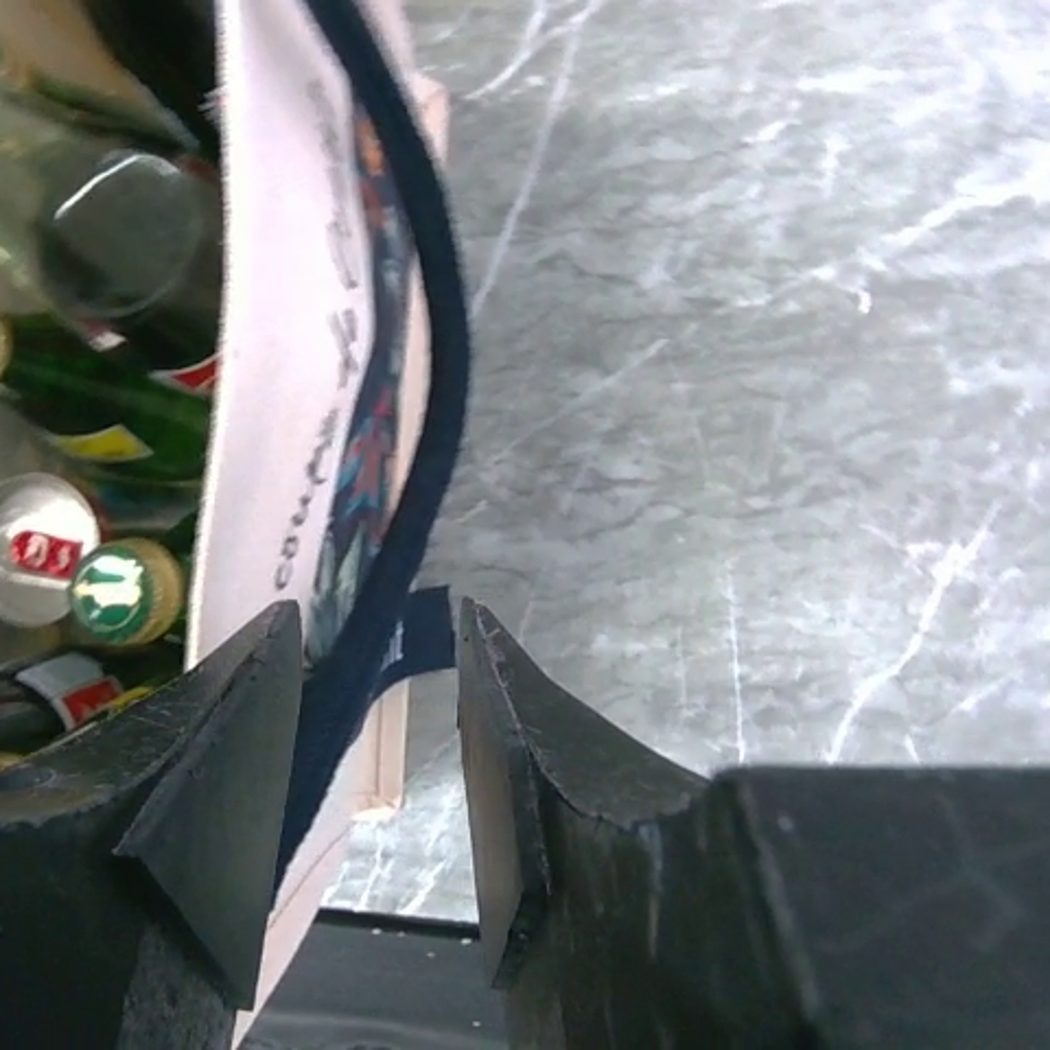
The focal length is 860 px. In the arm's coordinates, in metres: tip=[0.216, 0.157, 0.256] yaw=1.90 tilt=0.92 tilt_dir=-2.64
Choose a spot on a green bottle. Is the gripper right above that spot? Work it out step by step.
Green bottle: at (134, 432)
Going straight down, the gripper lands at: (524, 574)
Error right in the picture ≈ -0.131 m
Error up in the picture ≈ 0.054 m
Picture right, in the arm's axes = (cos(yaw), sin(yaw)) = (cos(1.90), sin(1.90)) = (-0.323, 0.946)
Picture up, in the arm's axes = (-sin(yaw), cos(yaw)) = (-0.946, -0.323)
Move = error right × picture right + error up × picture up = -0.131 × (-0.323, 0.946) + 0.054 × (-0.946, -0.323) = (-0.009, -0.141) m
Goal = tip + move = (0.216, 0.157) + (-0.009, -0.141) = (0.207, 0.016) m
Distance to move = √((-0.009)² + (-0.141)²) = 0.141 m
Lined up (within 0.02 m)? 0.141 ≥ 0.02, so no
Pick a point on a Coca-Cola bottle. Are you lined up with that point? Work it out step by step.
Coca-Cola bottle: at (99, 219)
Going straight down, the gripper lands at: (524, 574)
Error right in the picture ≈ -0.071 m
Error up in the picture ≈ 0.087 m
Picture right, in the arm's axes = (cos(yaw), sin(yaw)) = (cos(1.90), sin(1.90)) = (-0.323, 0.946)
Picture up, in the arm's axes = (-sin(yaw), cos(yaw)) = (-0.946, -0.323)
Move = error right × picture right + error up × picture up = -0.071 × (-0.323, 0.946) + 0.087 × (-0.946, -0.323) = (-0.059, -0.095) m
Goal = tip + move = (0.216, 0.157) + (-0.059, -0.095) = (0.157, 0.062) m
Distance to move = √((-0.059)² + (-0.095)²) = 0.112 m
Lined up (within 0.02 m)? 0.112 ≥ 0.02, so no
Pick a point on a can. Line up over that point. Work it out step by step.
Can: at (31, 530)
Going straight down, the gripper lands at: (524, 574)
Error right in the picture ≈ -0.153 m
Error up in the picture ≈ 0.019 m
Picture right, in the arm's axes = (cos(yaw), sin(yaw)) = (cos(1.90), sin(1.90)) = (-0.323, 0.946)
Picture up, in the arm's axes = (-sin(yaw), cos(yaw)) = (-0.946, -0.323)
Move = error right × picture right + error up × picture up = -0.153 × (-0.323, 0.946) + 0.019 × (-0.946, -0.323) = (0.031, -0.151) m
Goal = tip + move = (0.216, 0.157) + (0.031, -0.151) = (0.247, 0.006) m
Distance to move = √(0.031² + (-0.151)²) = 0.154 m
Lined up to begin with (within 0.02 m)? 0.154 ≥ 0.02, so no
